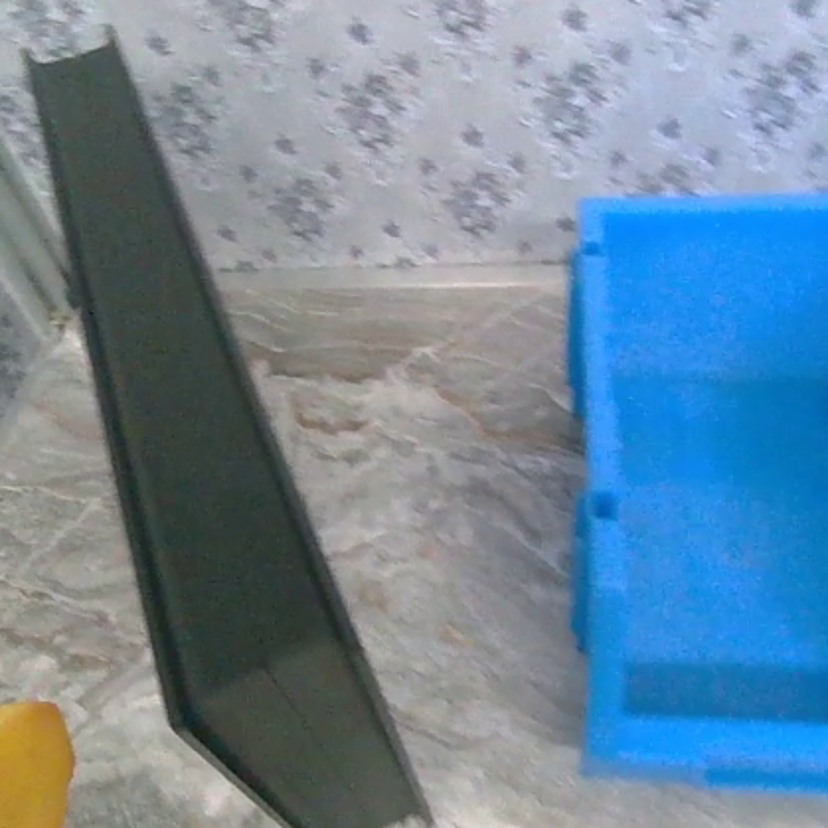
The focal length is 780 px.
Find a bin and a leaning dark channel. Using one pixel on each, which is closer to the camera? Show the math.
Bin: pixel (726, 738), depth ≈ 26.7 cm
Leaning dark channel: pixel (192, 493), depth ≈ 20.0 cm
Compare the depths: 20.0 < 26.7
Answer: leaning dark channel
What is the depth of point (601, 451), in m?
0.271
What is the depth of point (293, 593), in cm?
18.0
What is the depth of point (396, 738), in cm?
22.4
